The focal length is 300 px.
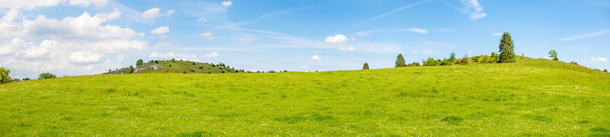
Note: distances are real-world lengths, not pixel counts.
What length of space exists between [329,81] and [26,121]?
3394 centimetres

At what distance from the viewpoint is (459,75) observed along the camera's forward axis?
51.1 metres

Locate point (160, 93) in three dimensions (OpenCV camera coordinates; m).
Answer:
(-16.29, 2.84, 33.84)

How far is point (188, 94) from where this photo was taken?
3316cm

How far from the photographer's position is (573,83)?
1577 inches

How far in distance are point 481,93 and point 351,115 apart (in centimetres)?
1800

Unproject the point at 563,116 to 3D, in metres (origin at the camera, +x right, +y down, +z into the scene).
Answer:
(16.72, 3.10, 19.48)

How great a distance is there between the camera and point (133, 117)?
20.5m

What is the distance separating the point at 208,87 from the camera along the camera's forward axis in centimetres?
3872

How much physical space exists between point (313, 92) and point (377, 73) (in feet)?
81.0

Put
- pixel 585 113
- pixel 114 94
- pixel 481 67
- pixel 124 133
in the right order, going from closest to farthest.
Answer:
pixel 124 133 < pixel 585 113 < pixel 114 94 < pixel 481 67

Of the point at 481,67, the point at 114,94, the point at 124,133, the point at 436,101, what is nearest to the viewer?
the point at 124,133

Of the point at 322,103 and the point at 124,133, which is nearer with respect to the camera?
the point at 124,133

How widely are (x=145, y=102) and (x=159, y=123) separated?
35.1ft

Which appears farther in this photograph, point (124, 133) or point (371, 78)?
point (371, 78)

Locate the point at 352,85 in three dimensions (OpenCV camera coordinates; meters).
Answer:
(6.25, 2.20, 39.91)

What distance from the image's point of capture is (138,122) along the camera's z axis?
18875mm

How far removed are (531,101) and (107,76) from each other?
60307 mm

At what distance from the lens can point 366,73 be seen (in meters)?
56.1

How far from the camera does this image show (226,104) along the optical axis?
26359 mm

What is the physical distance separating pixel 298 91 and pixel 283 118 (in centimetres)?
1525

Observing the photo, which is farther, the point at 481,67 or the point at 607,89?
the point at 481,67

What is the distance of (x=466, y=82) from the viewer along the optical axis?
1688 inches
